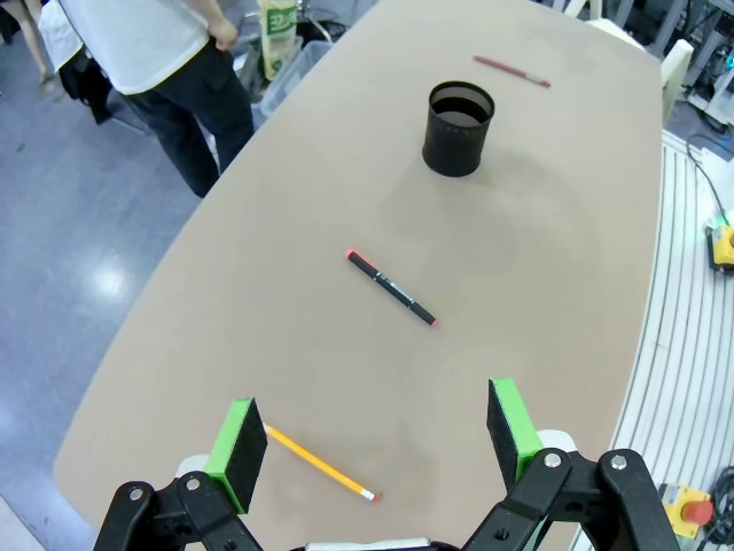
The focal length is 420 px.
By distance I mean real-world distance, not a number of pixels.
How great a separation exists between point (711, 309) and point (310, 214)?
2.406ft

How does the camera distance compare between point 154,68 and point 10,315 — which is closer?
point 154,68

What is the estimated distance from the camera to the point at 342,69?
2.072ft

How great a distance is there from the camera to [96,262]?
5.292ft

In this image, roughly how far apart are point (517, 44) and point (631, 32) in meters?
1.95

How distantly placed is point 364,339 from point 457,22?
0.63 metres

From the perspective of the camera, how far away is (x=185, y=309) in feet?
1.59

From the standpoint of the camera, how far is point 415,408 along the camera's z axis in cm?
43.2

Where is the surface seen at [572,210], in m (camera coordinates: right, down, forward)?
(0.278, -0.100, 0.518)

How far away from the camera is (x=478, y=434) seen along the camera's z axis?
418 millimetres

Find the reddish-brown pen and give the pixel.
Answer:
(512,70)

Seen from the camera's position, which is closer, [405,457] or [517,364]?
[405,457]

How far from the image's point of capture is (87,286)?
1.57 metres

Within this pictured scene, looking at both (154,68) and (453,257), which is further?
(154,68)

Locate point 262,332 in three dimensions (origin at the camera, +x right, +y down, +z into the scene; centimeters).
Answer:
(-12.5, 5.6, 47.0)

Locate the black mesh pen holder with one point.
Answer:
(460, 126)

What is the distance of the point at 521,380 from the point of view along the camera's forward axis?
43.7 cm

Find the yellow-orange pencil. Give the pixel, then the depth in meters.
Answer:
(318,464), 0.405 meters

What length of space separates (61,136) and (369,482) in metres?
2.73

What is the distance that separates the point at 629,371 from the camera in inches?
17.02
